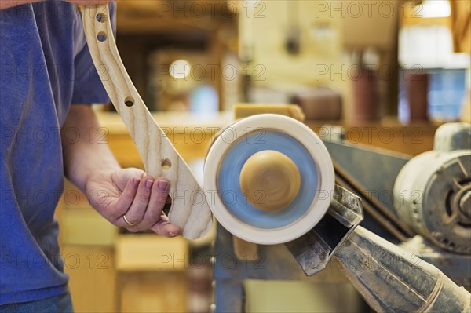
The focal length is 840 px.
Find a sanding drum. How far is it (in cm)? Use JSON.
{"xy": [268, 178], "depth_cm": 115.1}
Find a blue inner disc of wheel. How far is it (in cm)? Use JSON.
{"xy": [235, 169], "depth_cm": 116.9}
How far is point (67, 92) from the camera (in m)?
1.40
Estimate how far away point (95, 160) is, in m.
1.42
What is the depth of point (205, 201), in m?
1.19
